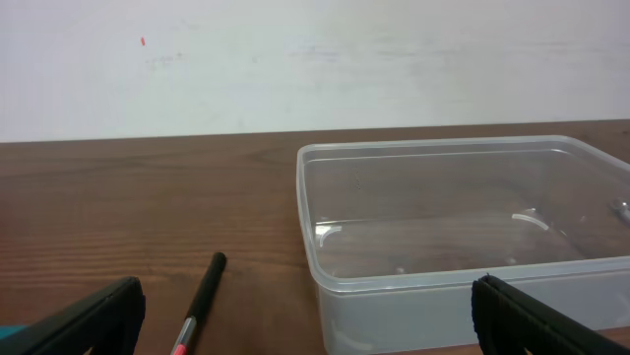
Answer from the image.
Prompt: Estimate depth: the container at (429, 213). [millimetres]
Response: 395 millimetres.

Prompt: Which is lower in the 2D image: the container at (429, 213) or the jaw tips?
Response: The jaw tips.

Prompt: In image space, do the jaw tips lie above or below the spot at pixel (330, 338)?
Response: Above.

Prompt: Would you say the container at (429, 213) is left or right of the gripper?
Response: Right.

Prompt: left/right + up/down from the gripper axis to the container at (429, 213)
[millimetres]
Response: Right 140 millimetres and down 141 millimetres.

